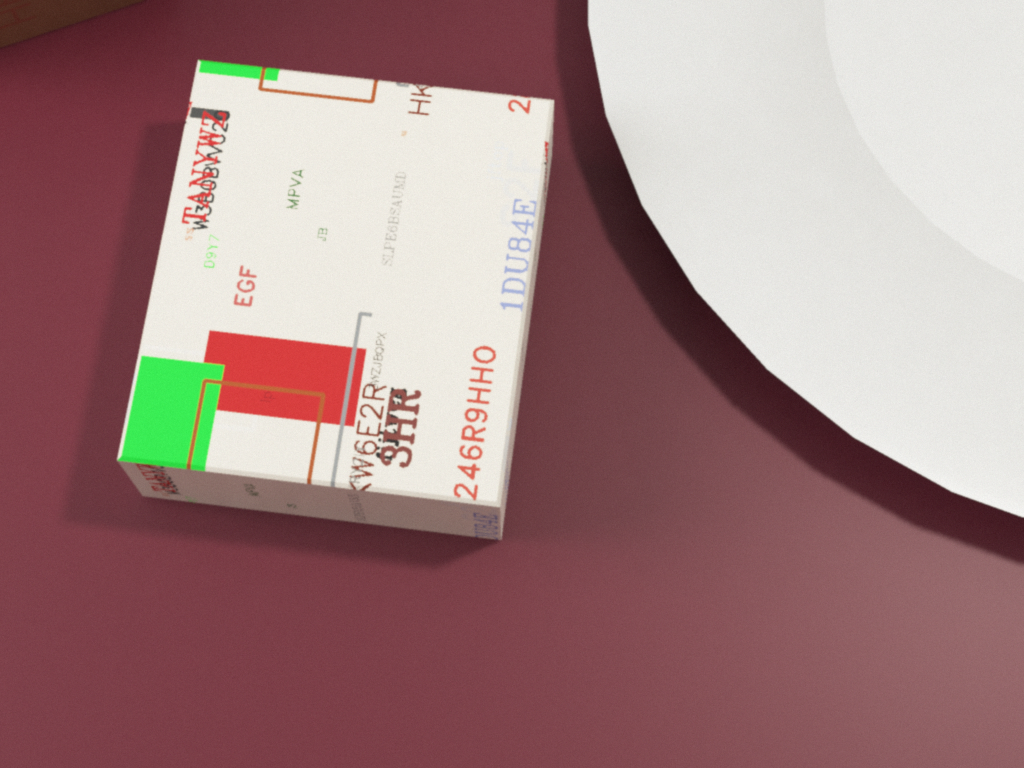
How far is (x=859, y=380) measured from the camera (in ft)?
1.262

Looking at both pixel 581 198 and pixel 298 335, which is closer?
pixel 298 335

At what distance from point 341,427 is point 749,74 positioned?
0.406 feet

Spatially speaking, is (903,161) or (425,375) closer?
(425,375)

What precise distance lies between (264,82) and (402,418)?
0.263 ft

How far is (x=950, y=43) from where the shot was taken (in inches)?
16.58

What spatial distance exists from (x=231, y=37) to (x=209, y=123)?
0.150 ft

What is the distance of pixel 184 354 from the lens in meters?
0.372

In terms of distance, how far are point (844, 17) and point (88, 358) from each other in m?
0.185

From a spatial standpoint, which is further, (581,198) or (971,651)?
(581,198)

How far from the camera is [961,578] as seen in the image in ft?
1.266

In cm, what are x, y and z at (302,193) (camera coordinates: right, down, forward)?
(-4.3, -3.9, 38.3)

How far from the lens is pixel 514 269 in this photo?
378 millimetres

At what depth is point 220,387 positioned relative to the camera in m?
0.370

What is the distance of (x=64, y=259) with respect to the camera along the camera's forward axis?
40.9cm

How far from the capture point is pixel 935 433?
0.381 meters

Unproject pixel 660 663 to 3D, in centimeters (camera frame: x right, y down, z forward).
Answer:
(3.0, 5.7, 38.0)
